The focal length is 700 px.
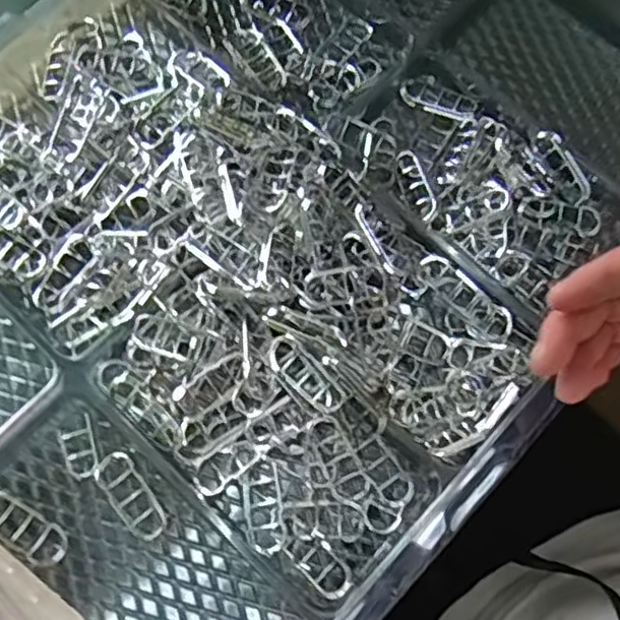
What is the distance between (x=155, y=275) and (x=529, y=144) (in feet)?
0.825

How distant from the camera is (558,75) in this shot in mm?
479

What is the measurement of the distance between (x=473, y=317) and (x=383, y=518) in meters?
0.130

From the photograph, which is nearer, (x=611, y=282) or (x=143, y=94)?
(x=611, y=282)

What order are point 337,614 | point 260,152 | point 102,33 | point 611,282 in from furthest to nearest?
point 102,33
point 260,152
point 337,614
point 611,282

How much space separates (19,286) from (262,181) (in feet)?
0.537

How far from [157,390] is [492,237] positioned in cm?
22.0

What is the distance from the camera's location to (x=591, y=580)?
42.7cm

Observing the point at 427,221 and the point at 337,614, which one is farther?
the point at 427,221

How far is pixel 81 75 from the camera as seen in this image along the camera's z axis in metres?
0.470

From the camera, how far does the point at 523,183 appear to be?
1.459 feet

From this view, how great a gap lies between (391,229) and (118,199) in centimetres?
16.9

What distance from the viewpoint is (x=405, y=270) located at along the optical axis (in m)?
0.431

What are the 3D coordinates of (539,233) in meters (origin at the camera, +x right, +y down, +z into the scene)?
(0.145, -0.048, 0.442)

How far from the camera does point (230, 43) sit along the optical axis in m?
0.481

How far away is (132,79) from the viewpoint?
471 millimetres

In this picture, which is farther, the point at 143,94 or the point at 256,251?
the point at 143,94

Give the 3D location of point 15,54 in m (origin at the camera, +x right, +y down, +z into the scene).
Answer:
(-0.201, -0.175, 0.479)

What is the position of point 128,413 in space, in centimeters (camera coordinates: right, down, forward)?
(-10.6, 6.0, 40.7)

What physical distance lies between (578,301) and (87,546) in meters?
0.292

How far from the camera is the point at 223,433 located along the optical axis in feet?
1.328

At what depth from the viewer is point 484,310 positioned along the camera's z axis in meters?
0.420

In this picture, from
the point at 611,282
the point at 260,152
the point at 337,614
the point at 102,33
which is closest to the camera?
the point at 611,282
